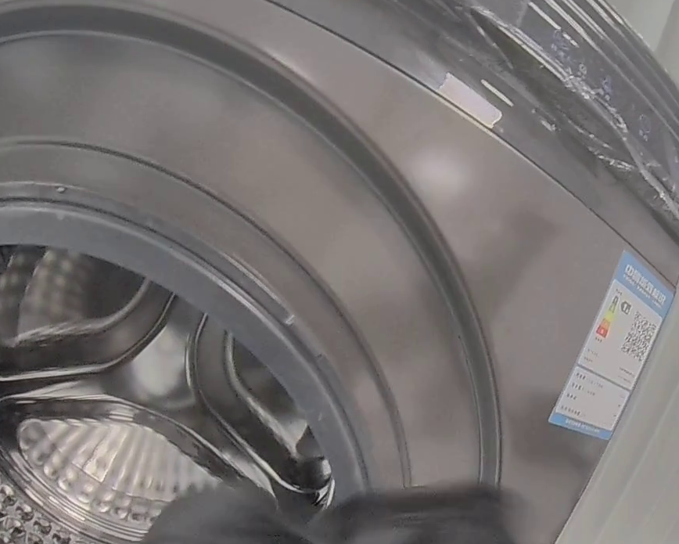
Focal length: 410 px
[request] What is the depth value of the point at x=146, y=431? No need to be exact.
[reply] Approx. 44 centimeters.
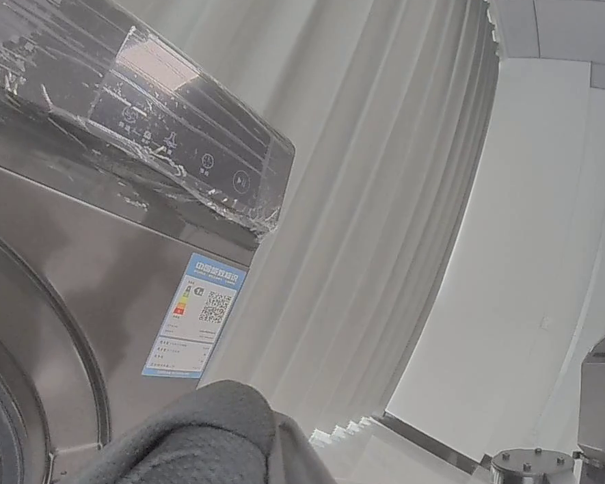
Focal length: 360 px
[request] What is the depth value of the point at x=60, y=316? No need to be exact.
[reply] Approx. 20 centimeters.
